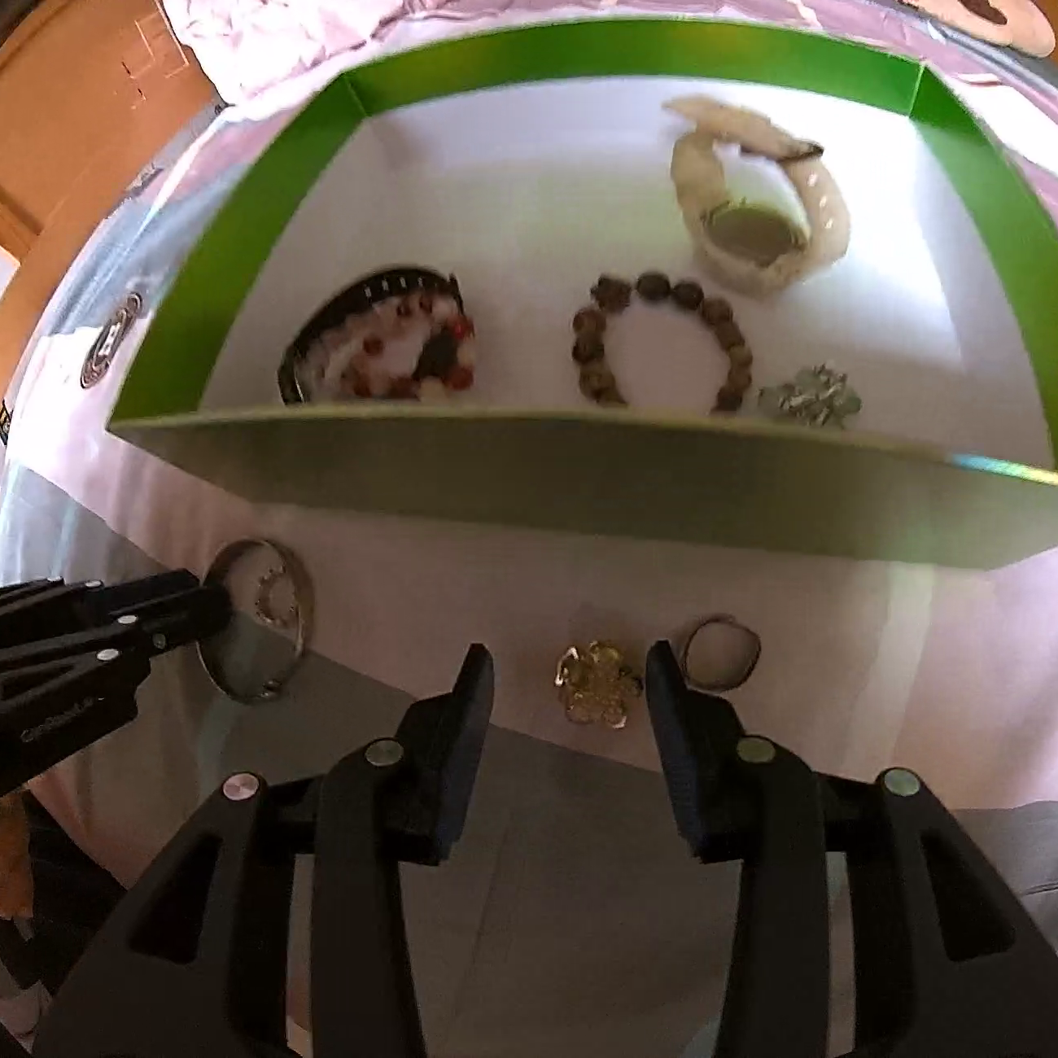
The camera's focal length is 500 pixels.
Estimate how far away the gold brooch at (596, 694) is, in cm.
13.1
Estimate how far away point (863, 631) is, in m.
0.122
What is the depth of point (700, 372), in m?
0.149
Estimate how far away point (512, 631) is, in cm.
13.8
